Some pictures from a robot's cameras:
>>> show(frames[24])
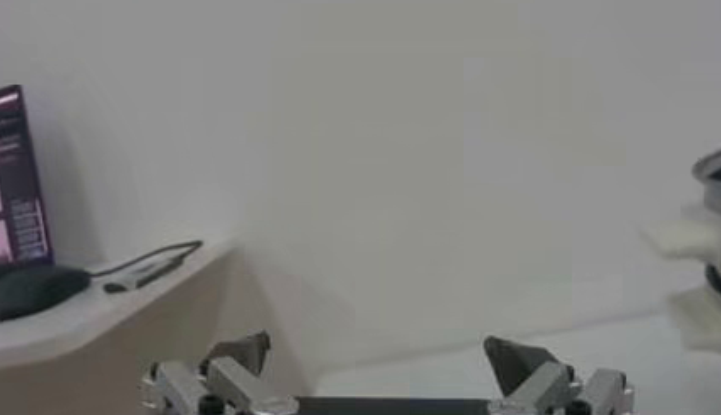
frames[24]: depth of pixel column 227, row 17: 28 inches.
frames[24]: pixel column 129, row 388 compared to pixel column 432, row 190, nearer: Pixel column 432, row 190.
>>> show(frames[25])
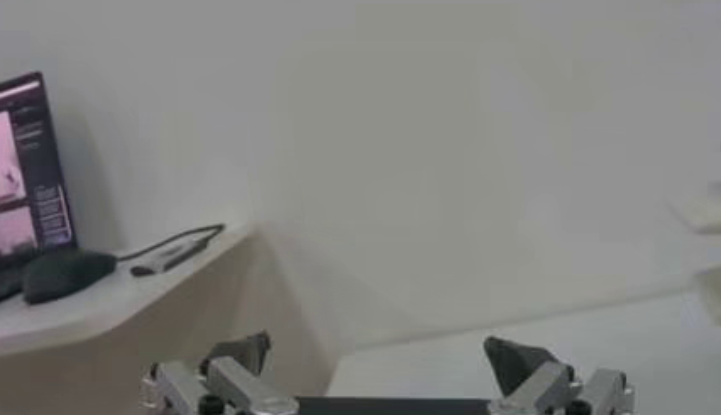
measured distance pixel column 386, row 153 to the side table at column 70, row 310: 16 inches.
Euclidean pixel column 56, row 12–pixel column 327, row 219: 19 inches.
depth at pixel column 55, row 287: 21 inches.
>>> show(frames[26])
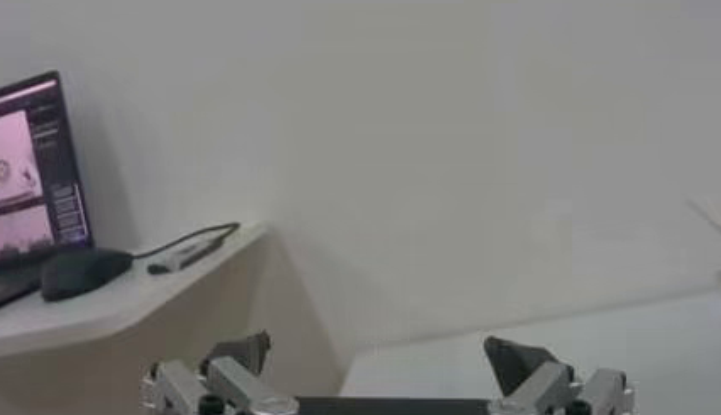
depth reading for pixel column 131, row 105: 30 inches.
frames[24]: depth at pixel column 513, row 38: 26 inches.
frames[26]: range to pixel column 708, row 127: 25 inches.
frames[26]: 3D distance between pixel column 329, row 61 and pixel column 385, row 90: 3 inches.
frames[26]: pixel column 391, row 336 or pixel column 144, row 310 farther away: Pixel column 391, row 336.
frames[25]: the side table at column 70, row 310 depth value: 19 inches.
